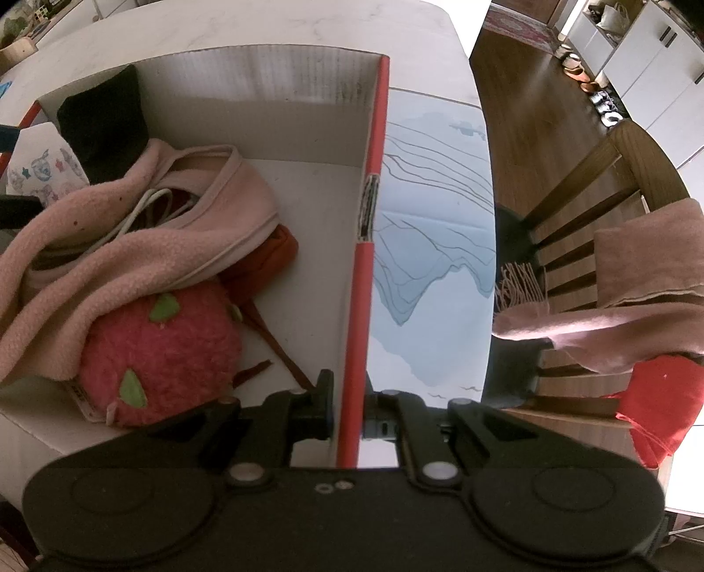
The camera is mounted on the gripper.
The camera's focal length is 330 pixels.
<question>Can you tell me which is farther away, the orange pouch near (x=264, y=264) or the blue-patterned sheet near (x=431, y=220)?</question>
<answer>blue-patterned sheet</answer>
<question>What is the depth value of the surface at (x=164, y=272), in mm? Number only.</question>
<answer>118</answer>
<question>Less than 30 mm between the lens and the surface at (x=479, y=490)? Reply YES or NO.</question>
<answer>NO.</answer>
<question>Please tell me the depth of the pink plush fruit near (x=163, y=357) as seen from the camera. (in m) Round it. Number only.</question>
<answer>0.12</answer>
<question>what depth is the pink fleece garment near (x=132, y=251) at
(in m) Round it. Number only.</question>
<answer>0.11</answer>
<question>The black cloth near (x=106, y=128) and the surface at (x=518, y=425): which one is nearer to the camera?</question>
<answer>surface at (x=518, y=425)</answer>
